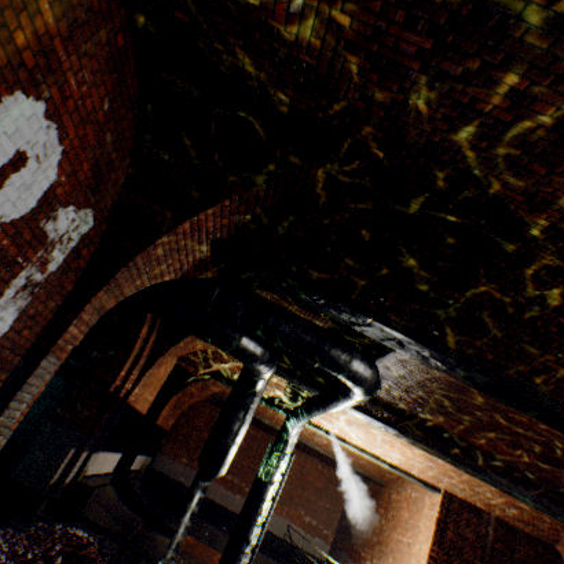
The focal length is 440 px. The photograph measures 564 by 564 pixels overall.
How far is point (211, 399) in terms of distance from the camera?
2387 centimetres

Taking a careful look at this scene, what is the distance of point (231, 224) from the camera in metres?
5.43

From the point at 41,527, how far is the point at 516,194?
9.00 m

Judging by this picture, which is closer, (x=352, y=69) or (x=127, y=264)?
(x=352, y=69)

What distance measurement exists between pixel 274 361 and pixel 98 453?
14.4 feet

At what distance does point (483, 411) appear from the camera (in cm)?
820

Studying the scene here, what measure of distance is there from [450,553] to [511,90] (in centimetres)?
1511

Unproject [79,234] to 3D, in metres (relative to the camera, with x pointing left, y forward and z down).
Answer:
(2.18, 4.72, -0.54)

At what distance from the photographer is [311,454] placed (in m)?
23.9

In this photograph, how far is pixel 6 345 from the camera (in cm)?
453

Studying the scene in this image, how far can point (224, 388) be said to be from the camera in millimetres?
18726

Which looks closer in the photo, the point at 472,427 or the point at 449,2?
the point at 449,2

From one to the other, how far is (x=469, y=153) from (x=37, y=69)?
3.27 meters

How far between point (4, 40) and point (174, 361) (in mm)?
12156

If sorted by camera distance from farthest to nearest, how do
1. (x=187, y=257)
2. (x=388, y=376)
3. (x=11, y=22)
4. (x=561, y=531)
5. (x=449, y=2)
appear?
(x=561, y=531)
(x=388, y=376)
(x=187, y=257)
(x=11, y=22)
(x=449, y=2)

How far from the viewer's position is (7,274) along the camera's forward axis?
3.93 meters

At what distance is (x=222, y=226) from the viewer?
5.43 m

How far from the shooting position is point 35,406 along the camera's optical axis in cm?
941

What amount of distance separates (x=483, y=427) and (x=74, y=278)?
307 inches

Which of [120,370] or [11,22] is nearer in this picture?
[11,22]

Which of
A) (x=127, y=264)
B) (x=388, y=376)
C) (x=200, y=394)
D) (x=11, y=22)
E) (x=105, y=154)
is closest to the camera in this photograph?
(x=11, y=22)

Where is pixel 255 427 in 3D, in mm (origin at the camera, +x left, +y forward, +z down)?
(1386, 24139, 7358)

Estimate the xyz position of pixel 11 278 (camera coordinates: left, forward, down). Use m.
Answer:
(2.44, 4.02, -0.06)
